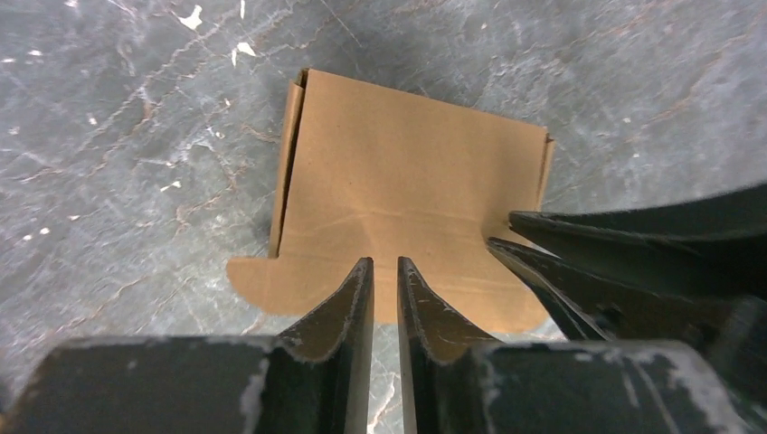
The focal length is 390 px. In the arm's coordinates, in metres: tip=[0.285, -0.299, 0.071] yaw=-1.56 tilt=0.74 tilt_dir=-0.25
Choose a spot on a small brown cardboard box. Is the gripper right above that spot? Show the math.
Small brown cardboard box: at (408, 172)
Going straight down, the gripper lands at: (371, 249)
Error right in the image ≈ 0.018 m
Error up in the image ≈ 0.034 m
Image right, in the arm's axes = (cos(yaw), sin(yaw)) = (cos(-1.56), sin(-1.56)) = (0.011, -1.000)
Image up, in the arm's axes = (-sin(yaw), cos(yaw)) = (1.000, 0.011)
Move = error right × image right + error up × image up = 0.018 × (0.011, -1.000) + 0.034 × (1.000, 0.011) = (0.034, -0.018) m
Target = tip + move = (0.285, -0.299) + (0.034, -0.018) = (0.319, -0.317) m
Length of the move = √(0.034² + (-0.018)²) = 0.038 m
Lined up (within 0.02 m)? 0.038 ≥ 0.02, so no
